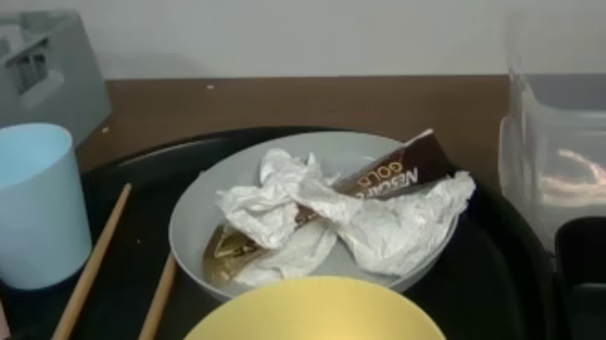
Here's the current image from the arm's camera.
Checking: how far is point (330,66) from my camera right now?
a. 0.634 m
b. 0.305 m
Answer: a.
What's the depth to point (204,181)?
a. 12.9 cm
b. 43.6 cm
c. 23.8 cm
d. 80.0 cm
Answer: b.
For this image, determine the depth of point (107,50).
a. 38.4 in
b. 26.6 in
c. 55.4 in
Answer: b.
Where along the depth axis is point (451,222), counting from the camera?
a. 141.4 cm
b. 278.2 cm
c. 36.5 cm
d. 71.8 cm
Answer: c.
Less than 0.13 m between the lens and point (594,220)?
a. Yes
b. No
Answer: b.
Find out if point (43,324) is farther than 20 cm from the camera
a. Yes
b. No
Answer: a.
